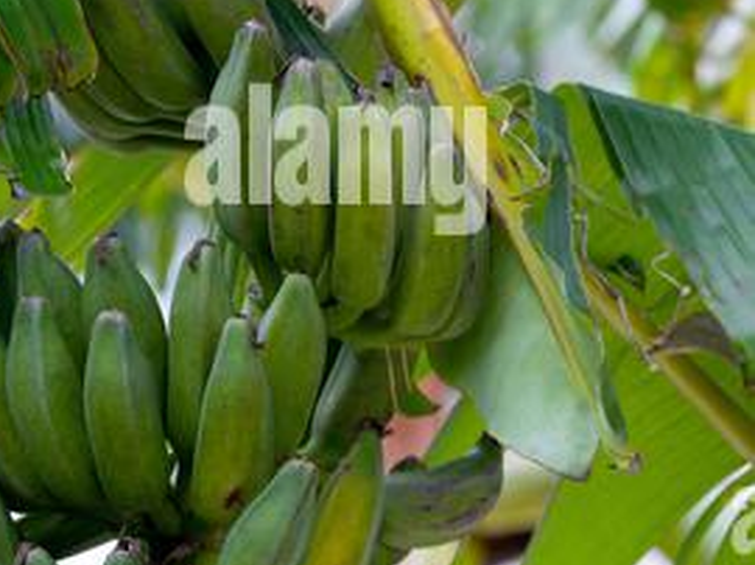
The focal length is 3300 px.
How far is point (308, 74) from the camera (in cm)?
170.5
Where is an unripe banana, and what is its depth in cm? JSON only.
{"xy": [331, 558], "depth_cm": 176.0}
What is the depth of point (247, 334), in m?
1.686
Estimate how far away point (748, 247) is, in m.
1.726
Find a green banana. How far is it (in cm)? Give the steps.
Pixel: (253, 155)
Edges: (247, 23), (258, 269)
Size in the image = √((258 − 247)² + (269 − 23)²) = 246 px
Real size ≈ 12.9 cm
Distance = focal length × real size / size in the image = 3300 × 12.9 / 246 = 173.0 cm
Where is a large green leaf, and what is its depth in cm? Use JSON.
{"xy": [594, 538], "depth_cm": 206.9}
